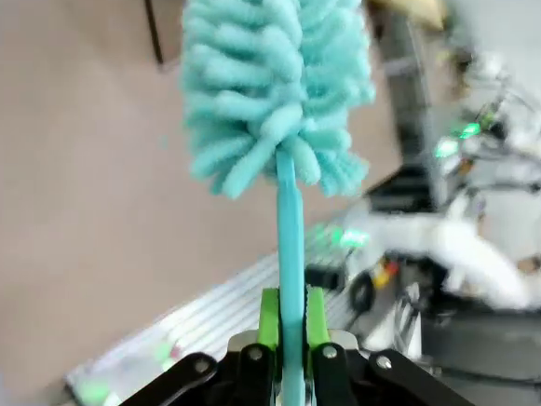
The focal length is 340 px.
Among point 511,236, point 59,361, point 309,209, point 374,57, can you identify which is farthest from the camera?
point 511,236

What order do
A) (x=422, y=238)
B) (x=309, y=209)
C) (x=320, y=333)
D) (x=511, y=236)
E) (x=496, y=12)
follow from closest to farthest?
1. (x=320, y=333)
2. (x=309, y=209)
3. (x=422, y=238)
4. (x=496, y=12)
5. (x=511, y=236)

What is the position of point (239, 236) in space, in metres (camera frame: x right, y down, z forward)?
(-0.055, 0.059, 0.603)

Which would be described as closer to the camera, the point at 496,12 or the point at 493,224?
the point at 496,12

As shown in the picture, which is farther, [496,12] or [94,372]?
[496,12]

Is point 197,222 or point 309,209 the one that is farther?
point 309,209

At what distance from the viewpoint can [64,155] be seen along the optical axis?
39.0cm

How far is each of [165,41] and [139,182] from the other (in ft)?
0.777

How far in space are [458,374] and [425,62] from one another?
1624 millimetres

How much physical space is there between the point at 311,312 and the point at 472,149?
2.185 m

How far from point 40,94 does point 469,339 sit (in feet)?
12.469

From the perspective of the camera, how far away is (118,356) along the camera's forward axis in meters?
0.559

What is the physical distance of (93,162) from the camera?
42.1 centimetres

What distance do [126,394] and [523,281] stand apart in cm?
102.8

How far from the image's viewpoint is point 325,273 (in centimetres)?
91.5

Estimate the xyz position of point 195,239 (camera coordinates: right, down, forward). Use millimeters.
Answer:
(-123, 59, 538)

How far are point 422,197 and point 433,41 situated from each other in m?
1.017

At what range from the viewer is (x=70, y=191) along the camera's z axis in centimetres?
39.8

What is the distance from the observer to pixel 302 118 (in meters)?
0.140

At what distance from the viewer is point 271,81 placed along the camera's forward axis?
0.131 metres

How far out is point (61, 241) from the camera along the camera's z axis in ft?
1.274

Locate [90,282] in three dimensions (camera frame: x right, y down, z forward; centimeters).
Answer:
(-25.0, 10.9, 41.5)

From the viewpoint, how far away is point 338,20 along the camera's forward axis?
0.133 meters
